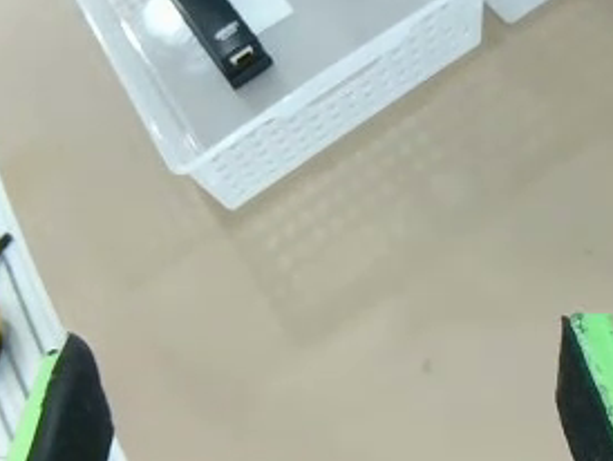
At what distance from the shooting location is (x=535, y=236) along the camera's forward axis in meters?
0.427

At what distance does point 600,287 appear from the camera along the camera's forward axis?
401mm

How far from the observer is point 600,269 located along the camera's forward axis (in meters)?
0.408

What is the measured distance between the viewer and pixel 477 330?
0.425 meters

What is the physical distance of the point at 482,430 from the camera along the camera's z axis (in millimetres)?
394

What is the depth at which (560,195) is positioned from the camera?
0.432 metres

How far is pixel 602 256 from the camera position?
411mm

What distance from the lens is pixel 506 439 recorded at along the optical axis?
0.390 metres
